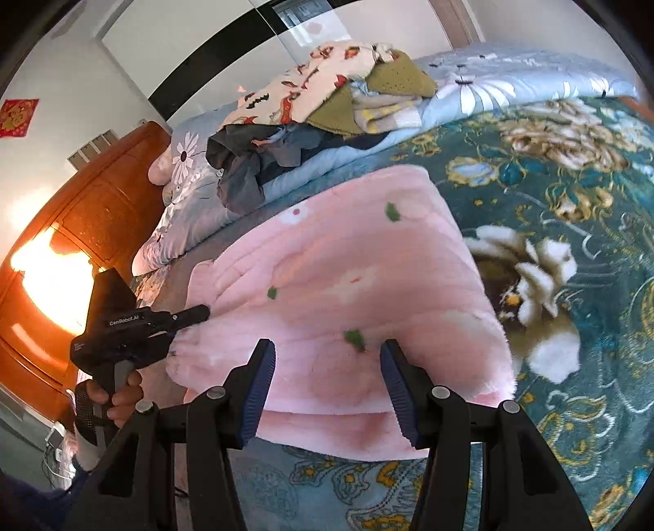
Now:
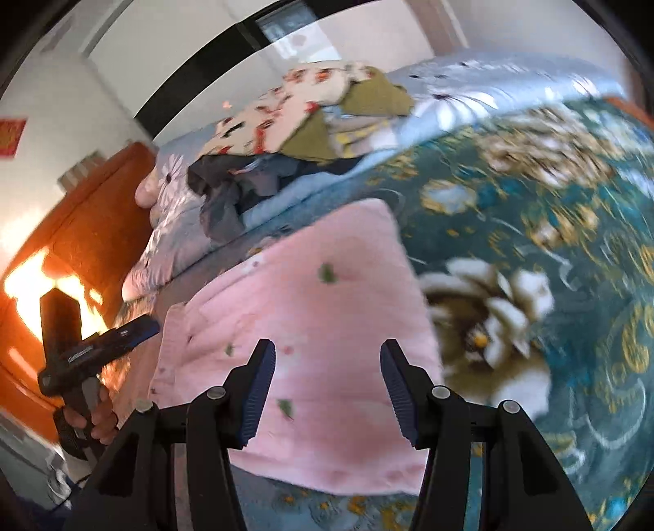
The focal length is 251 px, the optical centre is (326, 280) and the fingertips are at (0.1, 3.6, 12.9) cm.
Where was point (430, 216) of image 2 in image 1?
[456, 188]
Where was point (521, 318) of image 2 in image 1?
[549, 282]
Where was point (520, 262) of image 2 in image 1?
[546, 232]
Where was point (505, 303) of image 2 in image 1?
[533, 268]
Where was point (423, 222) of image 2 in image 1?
[449, 193]
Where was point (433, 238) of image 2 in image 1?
[461, 207]
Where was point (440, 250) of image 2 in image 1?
[467, 218]
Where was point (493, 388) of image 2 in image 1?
[527, 344]
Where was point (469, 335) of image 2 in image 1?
[501, 295]
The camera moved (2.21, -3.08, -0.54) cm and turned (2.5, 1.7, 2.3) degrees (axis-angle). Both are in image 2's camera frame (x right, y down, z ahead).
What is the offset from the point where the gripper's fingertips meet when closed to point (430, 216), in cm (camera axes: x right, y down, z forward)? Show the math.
Same point in image 1: (456, 188)
Lens distortion: too large to triangulate
Depth by eye ≈ 28.3 cm
Right of the camera ≈ 12.8 cm
Down from the camera ≈ -7.9 cm
Offset = (right, down, depth) - fingertips = (12.8, -7.9, 28.3) - (0.1, 3.6, 12.9) = (12.7, -11.5, 15.4) cm
Between the fingers? no
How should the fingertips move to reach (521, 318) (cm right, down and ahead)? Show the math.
Same point in image 1: (549, 282)
Lens distortion: too large to triangulate
Depth by eye ≈ 15.8 cm
Right of the camera ≈ 16.0 cm
Down from the camera ≈ 3.1 cm
Offset = (right, down, depth) - fingertips = (16.0, 3.1, 15.8) - (0.1, 3.6, 12.9) = (15.9, -0.5, 2.9) cm
Between the fingers? no
